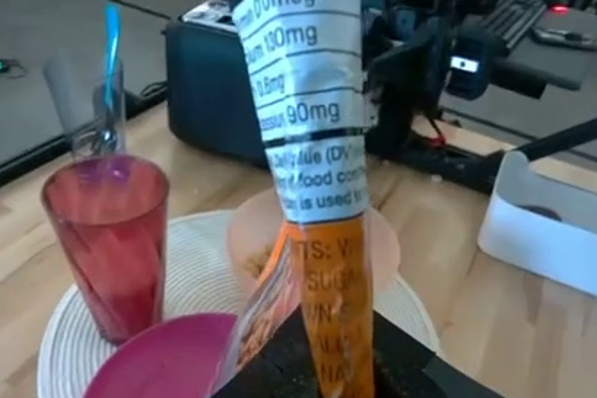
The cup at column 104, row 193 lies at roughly 387 millimeters from the camera.
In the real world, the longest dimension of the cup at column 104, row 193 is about 152 millimeters.
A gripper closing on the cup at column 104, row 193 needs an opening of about 76 millimeters.
